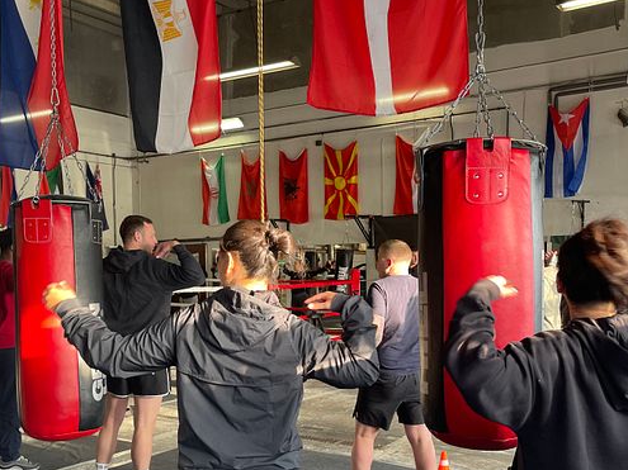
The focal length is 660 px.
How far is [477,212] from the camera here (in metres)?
1.87

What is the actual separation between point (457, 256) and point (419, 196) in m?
0.25

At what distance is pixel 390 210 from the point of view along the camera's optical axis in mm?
12409

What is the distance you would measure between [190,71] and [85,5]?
10.6 meters

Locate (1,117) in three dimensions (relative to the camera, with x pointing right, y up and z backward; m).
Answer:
(-2.48, 0.94, -5.39)

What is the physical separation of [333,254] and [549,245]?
4.43 m

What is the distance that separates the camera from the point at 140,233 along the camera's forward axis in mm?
3591

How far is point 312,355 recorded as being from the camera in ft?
6.32

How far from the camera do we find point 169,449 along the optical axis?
486 centimetres

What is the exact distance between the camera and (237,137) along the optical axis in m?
14.6

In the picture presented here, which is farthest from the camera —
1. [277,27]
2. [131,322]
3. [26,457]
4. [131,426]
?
[277,27]

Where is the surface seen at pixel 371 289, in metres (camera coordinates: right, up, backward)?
(0.31, -0.29, -3.55)

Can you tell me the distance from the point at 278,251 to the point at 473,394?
2.94 ft

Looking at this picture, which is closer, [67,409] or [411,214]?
[67,409]

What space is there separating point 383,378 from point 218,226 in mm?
11477

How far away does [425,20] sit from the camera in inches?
162

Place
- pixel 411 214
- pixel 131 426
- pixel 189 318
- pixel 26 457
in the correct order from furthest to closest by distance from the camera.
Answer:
pixel 411 214 > pixel 131 426 > pixel 26 457 > pixel 189 318

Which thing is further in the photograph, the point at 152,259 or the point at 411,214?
the point at 411,214

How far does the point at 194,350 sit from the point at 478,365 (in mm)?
895

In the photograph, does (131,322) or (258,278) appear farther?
(131,322)

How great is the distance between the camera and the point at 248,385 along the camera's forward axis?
189 cm

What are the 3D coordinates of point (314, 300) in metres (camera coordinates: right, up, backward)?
(0.00, -0.20, -2.05)

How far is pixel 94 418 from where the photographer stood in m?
2.67
